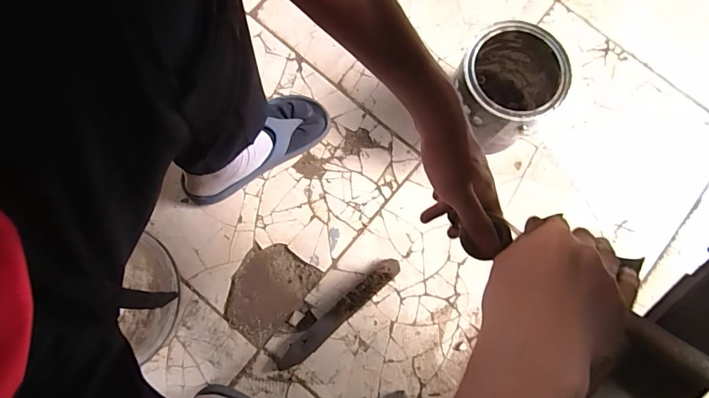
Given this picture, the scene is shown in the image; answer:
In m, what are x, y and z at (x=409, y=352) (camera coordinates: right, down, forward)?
(0.086, 0.240, 0.645)

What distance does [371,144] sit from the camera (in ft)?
2.32

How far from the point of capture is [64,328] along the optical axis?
365mm

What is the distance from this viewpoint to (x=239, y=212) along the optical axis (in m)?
0.66

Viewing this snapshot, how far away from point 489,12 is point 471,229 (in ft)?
1.89

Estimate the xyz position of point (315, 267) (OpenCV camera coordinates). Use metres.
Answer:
(-0.063, 0.111, 0.664)

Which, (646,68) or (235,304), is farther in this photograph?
(646,68)

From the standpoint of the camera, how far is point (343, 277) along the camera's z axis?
661 millimetres

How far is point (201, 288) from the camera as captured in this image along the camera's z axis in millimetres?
632

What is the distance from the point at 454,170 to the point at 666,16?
70.9cm

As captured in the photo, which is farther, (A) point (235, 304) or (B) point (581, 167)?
(B) point (581, 167)

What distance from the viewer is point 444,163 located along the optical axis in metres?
0.34

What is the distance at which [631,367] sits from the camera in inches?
13.59

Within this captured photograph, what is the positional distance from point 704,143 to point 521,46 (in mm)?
387

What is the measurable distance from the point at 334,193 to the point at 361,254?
0.359ft

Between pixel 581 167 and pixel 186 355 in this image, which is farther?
pixel 581 167

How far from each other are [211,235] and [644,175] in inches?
28.78

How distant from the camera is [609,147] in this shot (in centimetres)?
71.7

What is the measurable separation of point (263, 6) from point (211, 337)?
1.829ft

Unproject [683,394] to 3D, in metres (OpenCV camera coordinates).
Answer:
(0.269, 0.160, 0.338)

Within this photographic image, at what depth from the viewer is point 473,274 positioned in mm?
672
